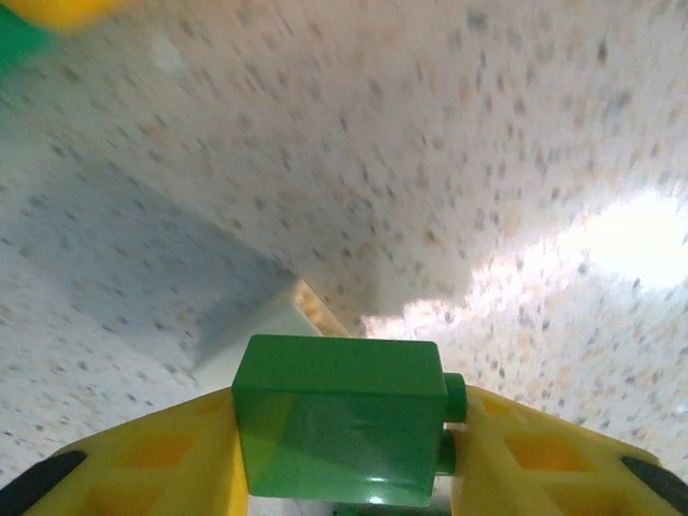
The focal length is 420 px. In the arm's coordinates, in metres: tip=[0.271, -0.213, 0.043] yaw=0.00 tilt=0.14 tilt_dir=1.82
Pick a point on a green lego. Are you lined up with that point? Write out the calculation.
Green lego: at (339, 430)
Spot straight below the gripper: (349, 411)
Gap right in the image ≈ -0.001 m
Gap up in the image ≈ 0.008 m (measured in the arm's xy plane; from this camera angle, the point appears below the landing spot)
Image right, in the arm's axes = (cos(yaw), sin(yaw)) = (cos(0.00), sin(0.00)) = (1.000, 0.000)
Image up, in the arm's axes = (-sin(yaw), cos(yaw)) = (0.000, 1.000)
Move = gap right × image right + gap up × image up = -0.001 × (1.000, 0.000) + 0.008 × (0.000, 1.000) = (-0.001, 0.008) m
New position = tip + move = (0.271, -0.213) + (-0.001, 0.008) = (0.270, -0.205) m
Distance to move = √((-0.001)² + 0.008²) = 0.008 m
Lined up (within 0.02 m)? 0.008 < 0.02, so yes
